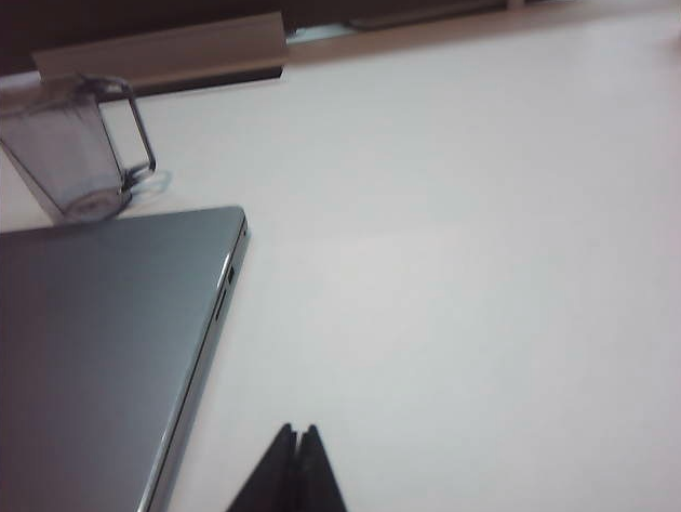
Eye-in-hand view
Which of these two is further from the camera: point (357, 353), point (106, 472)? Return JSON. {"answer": "point (357, 353)"}
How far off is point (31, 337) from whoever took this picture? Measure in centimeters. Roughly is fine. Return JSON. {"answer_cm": 29}
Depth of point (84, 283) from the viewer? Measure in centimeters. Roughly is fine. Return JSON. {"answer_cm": 32}
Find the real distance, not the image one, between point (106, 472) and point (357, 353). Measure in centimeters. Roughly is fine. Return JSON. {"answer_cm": 13}
